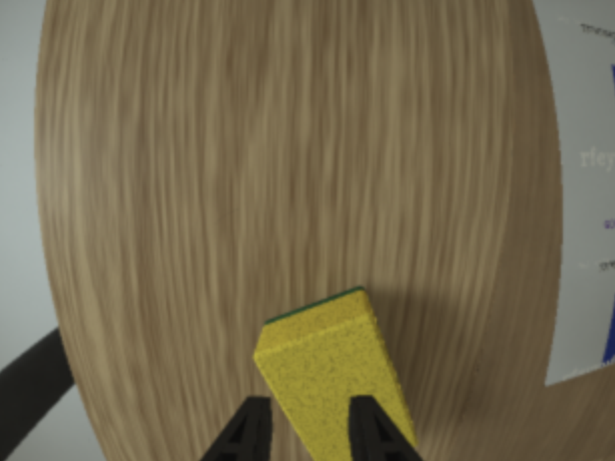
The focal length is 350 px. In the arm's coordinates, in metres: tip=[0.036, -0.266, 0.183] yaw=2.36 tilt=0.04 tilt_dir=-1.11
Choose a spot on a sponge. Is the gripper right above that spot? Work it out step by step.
Sponge: at (329, 371)
Where the gripper would land: (316, 291)
Error right in the picture ≈ 0.008 m
Error up in the picture ≈ -0.026 m
Picture right, in the arm's axes = (cos(yaw), sin(yaw)) = (cos(2.36), sin(2.36)) = (-0.710, 0.704)
Picture up, in the arm's axes = (-sin(yaw), cos(yaw)) = (-0.704, -0.710)
Move = error right * picture right + error up * picture up = 0.008 * (-0.710, 0.704) + (-0.026) * (-0.704, -0.710) = (0.013, 0.024) m
Goal = tip + move = (0.036, -0.266) + (0.013, 0.024) = (0.049, -0.242) m
Distance to move = sqrt(0.013^2 + 0.024^2) = 0.027 m
Lined up (within 0.02 m)? 0.027 >= 0.02, so no
